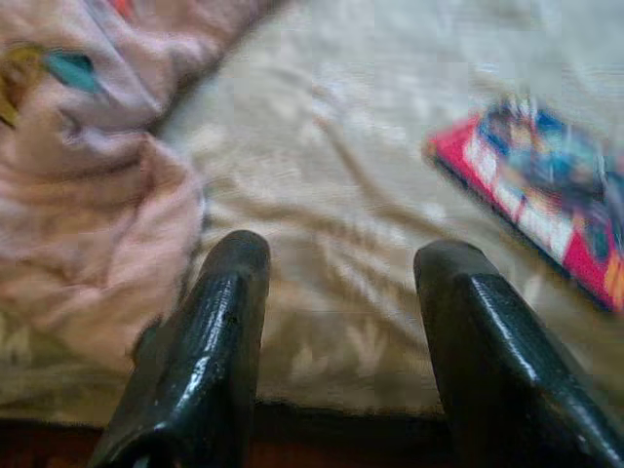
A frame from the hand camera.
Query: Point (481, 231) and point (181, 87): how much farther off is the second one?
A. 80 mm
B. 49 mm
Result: A
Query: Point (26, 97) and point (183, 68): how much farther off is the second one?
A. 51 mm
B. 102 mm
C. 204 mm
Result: B
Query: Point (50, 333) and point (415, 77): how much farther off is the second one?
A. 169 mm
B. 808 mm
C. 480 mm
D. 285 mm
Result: A
